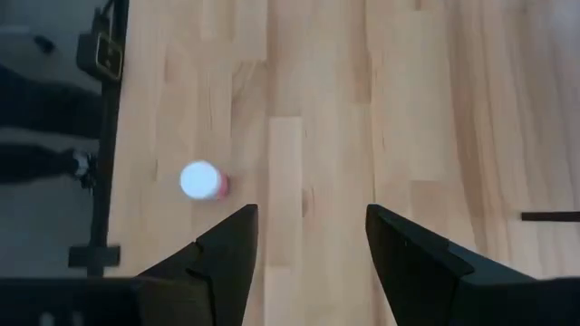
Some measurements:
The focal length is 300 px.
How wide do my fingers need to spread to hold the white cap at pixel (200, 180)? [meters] 0.040 m.
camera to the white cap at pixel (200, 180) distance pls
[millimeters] 294 mm.
